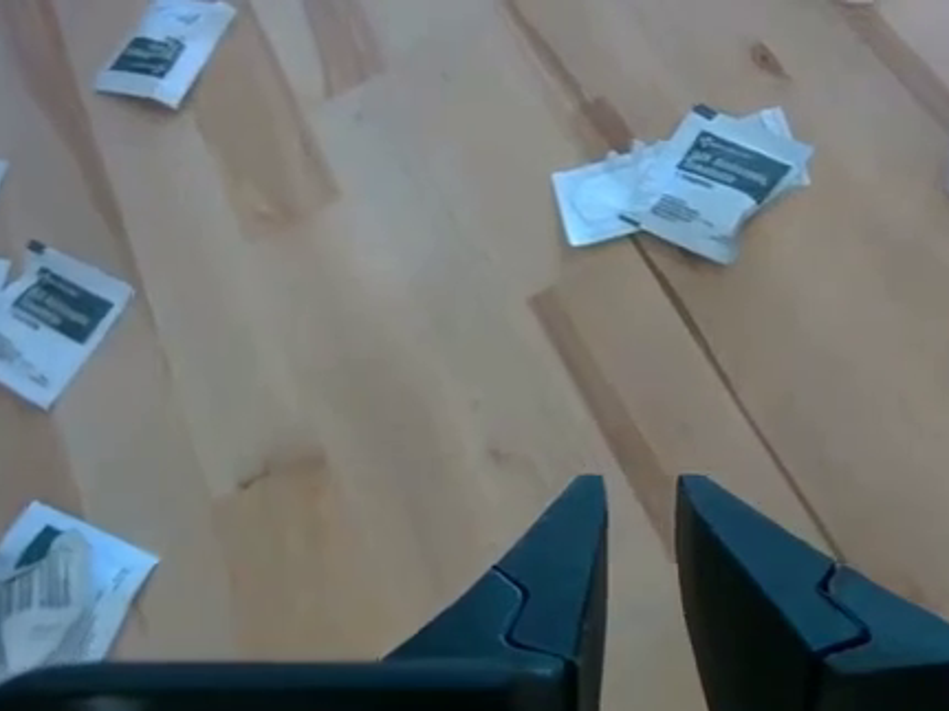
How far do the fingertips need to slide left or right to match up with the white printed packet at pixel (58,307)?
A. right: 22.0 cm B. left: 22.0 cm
B
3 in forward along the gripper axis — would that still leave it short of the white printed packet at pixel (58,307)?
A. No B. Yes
B
